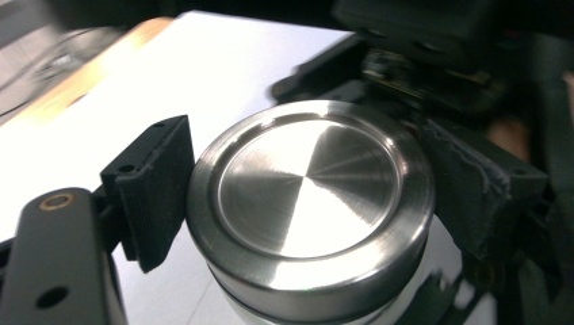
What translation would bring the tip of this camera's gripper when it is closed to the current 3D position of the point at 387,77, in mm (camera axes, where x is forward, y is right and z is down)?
(2, 33, -27)

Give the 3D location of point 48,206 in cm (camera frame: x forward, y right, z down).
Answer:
(6.7, -5.5, 1.0)

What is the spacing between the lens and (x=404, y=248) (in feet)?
0.23

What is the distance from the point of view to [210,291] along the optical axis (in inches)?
9.04

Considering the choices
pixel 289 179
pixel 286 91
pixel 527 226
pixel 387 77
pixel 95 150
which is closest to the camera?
pixel 527 226

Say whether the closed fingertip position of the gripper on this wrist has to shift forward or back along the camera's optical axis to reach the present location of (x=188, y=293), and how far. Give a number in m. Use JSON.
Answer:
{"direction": "forward", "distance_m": 0.122}

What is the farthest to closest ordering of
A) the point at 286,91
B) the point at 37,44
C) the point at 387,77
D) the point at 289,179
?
the point at 37,44 > the point at 286,91 > the point at 387,77 > the point at 289,179

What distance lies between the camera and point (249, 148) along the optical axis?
0.322ft

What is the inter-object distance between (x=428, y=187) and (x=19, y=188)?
399 millimetres

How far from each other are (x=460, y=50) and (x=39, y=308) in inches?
3.93

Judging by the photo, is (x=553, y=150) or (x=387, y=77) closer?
(x=553, y=150)

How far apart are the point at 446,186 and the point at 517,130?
0.04 m

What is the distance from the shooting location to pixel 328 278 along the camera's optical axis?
70 millimetres

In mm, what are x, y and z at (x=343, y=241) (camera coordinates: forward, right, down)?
(75, 14, 20)

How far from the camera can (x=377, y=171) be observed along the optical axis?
0.09 metres

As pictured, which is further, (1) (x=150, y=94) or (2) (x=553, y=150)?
(1) (x=150, y=94)

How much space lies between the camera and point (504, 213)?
68 mm

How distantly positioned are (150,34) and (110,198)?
568 mm

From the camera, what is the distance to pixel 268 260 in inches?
2.95

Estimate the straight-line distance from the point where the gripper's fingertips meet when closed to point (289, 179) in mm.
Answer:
22

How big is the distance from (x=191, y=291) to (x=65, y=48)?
2.10m

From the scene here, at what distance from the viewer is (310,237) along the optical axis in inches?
3.06

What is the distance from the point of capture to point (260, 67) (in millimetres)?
417

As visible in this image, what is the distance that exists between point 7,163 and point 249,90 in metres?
0.29

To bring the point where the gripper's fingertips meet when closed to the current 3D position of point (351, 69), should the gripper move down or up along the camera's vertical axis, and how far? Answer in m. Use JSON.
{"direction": "up", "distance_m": 0.037}

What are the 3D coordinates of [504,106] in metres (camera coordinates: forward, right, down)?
(0.099, 0.074, -0.019)

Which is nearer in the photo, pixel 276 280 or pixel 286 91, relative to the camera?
pixel 276 280
